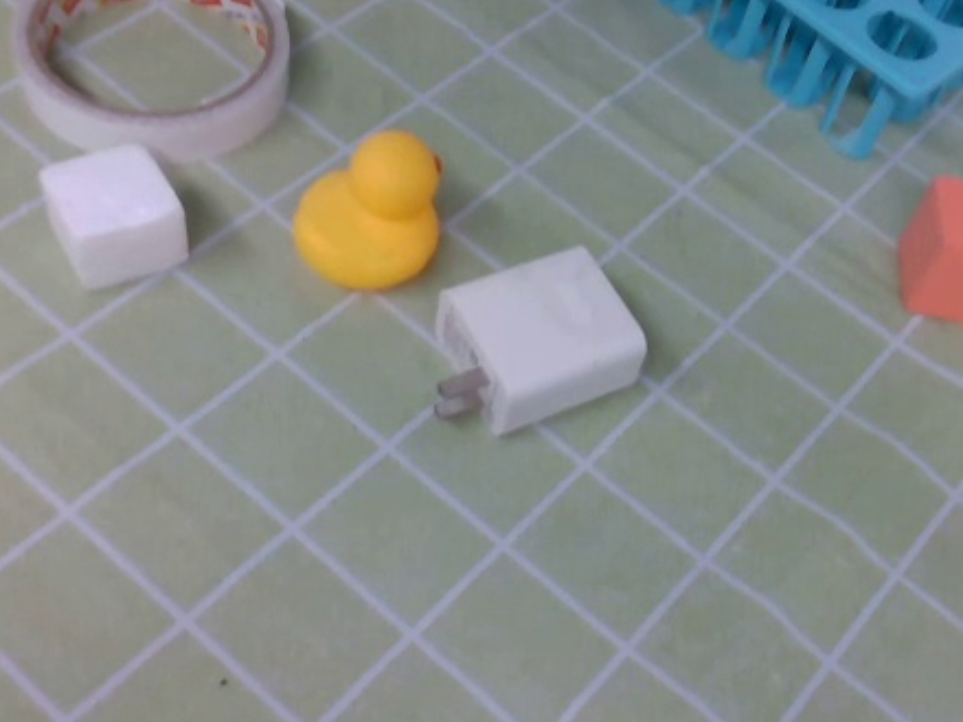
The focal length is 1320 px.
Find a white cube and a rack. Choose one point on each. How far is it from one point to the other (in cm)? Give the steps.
White cube: pixel (112, 211), depth ≈ 41.4 cm
Rack: pixel (904, 20), depth ≈ 50.8 cm
Gap across the image ≈ 28.3 cm
Depth gap = 50.8 - 41.4 = 9.4 cm
Distance = √(gap across the image² + depth gap²) = √(28.3² + 9.4²) = 29.8 cm
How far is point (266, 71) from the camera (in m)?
0.470
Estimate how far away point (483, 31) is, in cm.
53.0
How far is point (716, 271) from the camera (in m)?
0.483
